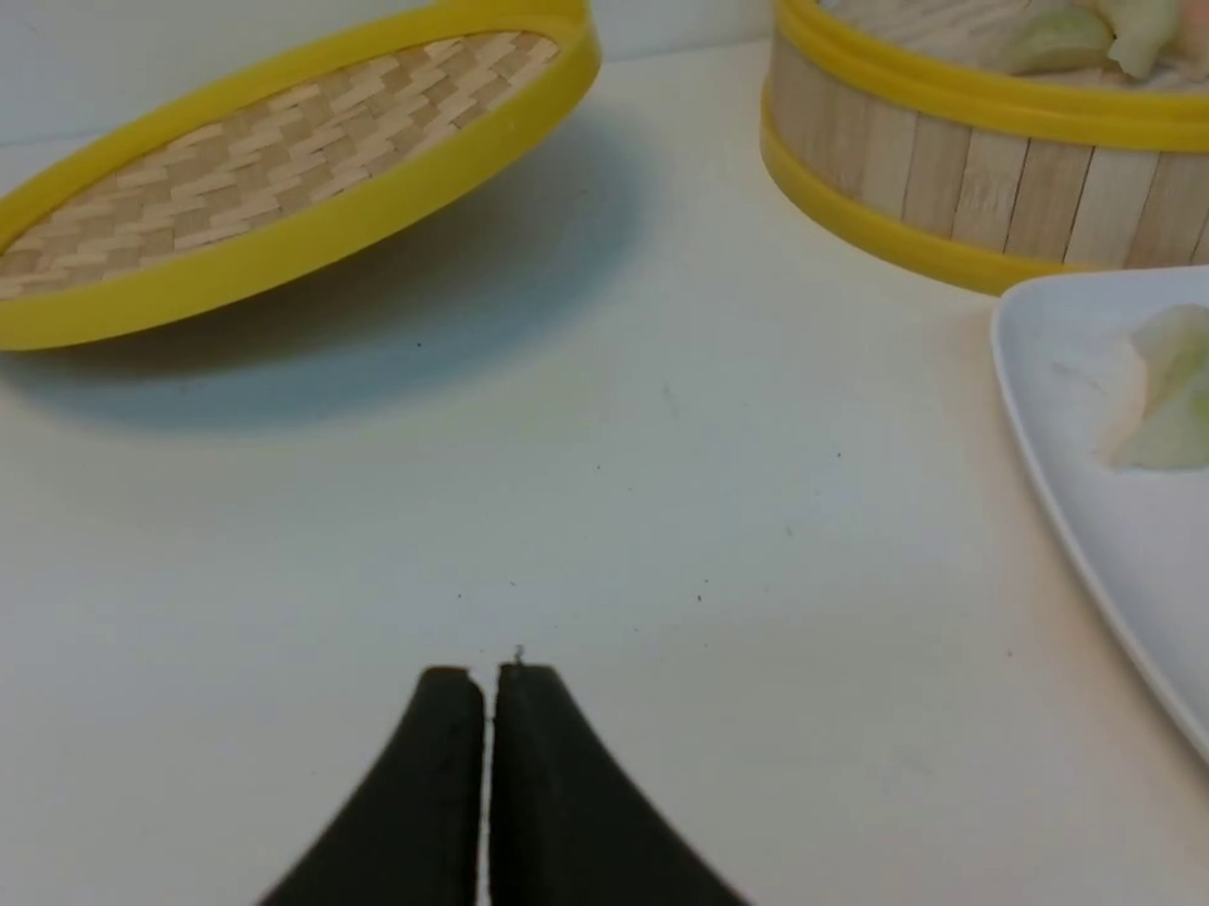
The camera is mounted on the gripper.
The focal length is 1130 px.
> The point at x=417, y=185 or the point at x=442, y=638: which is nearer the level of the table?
The point at x=442, y=638.
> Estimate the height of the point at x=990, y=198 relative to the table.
Approx. 1.3 inches.
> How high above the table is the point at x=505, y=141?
Approx. 3.1 inches.
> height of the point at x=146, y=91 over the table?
Approx. 0.6 inches.
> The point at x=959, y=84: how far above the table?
Approx. 2.7 inches.
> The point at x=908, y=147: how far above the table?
Approx. 1.8 inches.
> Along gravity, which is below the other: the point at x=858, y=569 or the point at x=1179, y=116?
The point at x=858, y=569.
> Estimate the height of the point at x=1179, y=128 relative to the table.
Approx. 2.5 inches.
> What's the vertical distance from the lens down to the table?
Approx. 9.2 inches.
